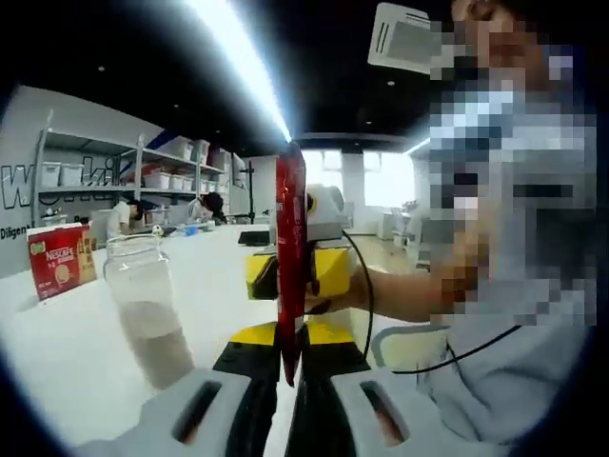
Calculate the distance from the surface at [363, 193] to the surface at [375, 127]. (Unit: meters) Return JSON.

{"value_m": 1.8}

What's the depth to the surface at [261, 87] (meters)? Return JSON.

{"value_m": 2.2}

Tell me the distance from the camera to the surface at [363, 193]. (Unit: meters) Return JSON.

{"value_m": 5.0}

